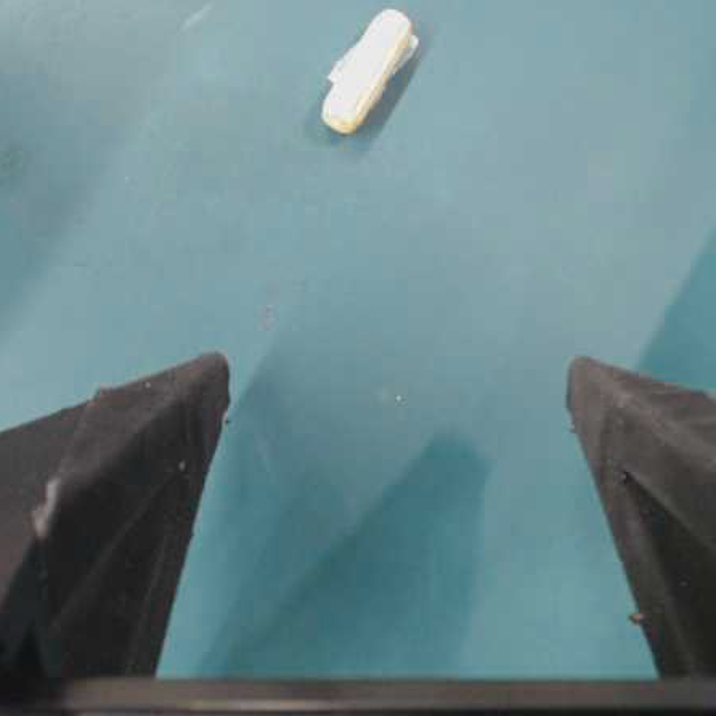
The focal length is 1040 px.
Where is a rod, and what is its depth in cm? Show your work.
Position in the image: (368, 68)
Endpoints: (330, 128), (405, 13)
Span in the image = √((405 − 330)² + (128 − 13)²) = 137 px
Real span ≈ 2.6 cm
Depth = focal length × real span ÷ span in the image = 1040 × 2.6 ÷ 137 = 19.7 cm
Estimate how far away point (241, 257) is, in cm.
18.5
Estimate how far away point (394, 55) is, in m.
0.192
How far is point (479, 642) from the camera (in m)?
0.177
